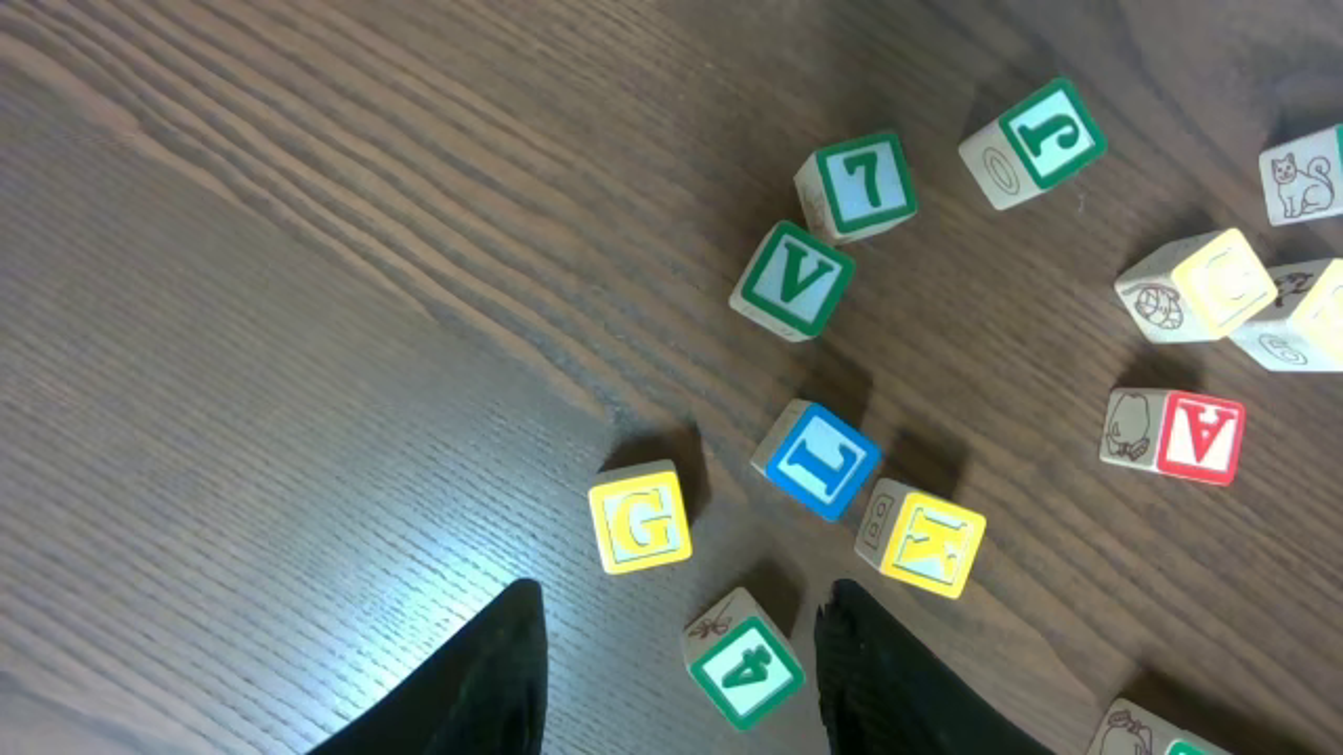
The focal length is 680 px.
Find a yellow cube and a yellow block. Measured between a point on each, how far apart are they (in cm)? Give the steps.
Yellow cube: pixel (636, 502), depth ~ 22.5 cm
Yellow block: pixel (939, 527), depth ~ 23.0 cm
Difference across the image ~ 10.3 cm
Depth difference = 23.0 - 22.5 = 0.5 cm
Distance = sqrt(difference across the image**2 + depth difference**2) = sqrt(10.3**2 + 0.5**2) = 10.3 cm
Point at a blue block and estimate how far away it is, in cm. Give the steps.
Position in the image: (823, 462)
Edge pixels: (787, 437), (859, 488)
Span in the image = sqrt((859 - 787)**2 + (488 - 437)**2) = 88 px
True span ~ 3.0 cm
Depth = focal length * true span / span in the image = 680 * 3.0 / 88 = 23.2 cm
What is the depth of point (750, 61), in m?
0.257
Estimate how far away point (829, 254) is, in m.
0.228
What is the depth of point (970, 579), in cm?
26.2
